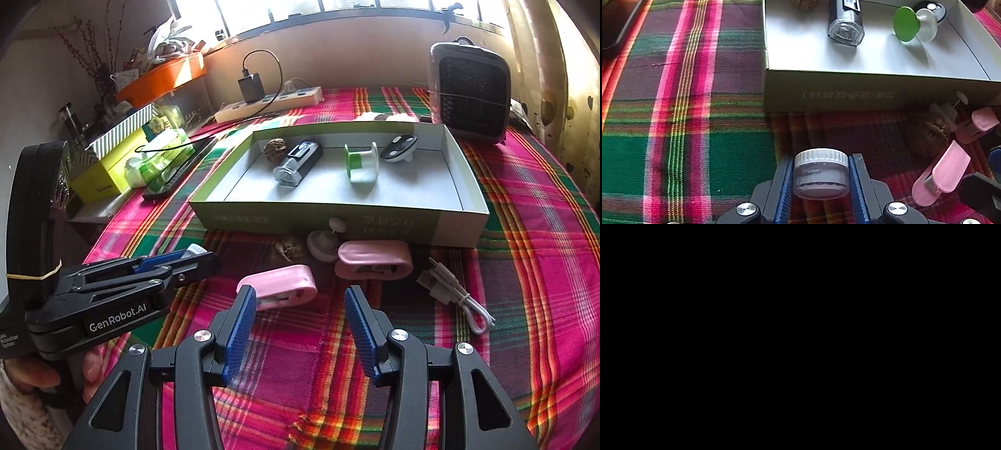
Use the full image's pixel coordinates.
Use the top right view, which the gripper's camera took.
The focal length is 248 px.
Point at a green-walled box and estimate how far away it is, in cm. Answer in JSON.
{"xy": [876, 91], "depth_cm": 14.5}
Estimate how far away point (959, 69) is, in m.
0.222
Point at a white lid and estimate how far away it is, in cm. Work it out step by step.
Position in the image: (821, 155)
Edge pixels: (795, 158), (847, 158)
Size in pixels = 847 - 795 = 52 px
Actual size ≈ 2.4 cm
Depth = focal length × actual size / size in pixels = 248 × 2.4 / 52 = 11.4 cm
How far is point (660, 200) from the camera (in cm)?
10.0
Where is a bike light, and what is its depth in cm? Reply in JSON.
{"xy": [845, 19], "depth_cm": 18.7}
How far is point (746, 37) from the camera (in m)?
0.182
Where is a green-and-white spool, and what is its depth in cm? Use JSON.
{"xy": [912, 23], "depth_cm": 20.7}
